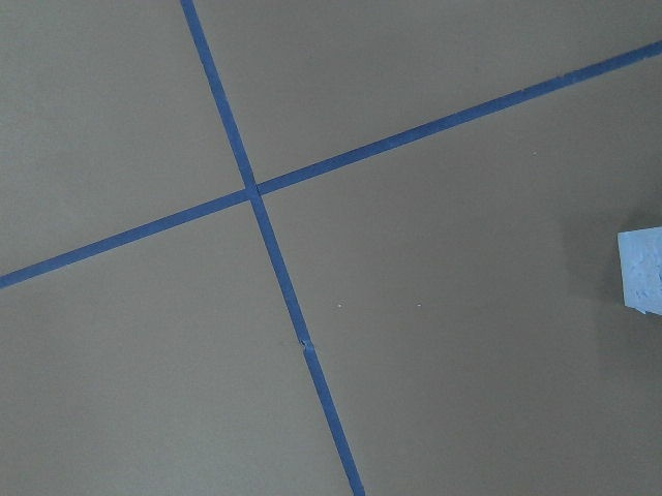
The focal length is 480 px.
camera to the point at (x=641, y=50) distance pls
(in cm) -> about 39 cm
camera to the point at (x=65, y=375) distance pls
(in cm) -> about 41 cm
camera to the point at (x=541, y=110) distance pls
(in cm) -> about 39 cm
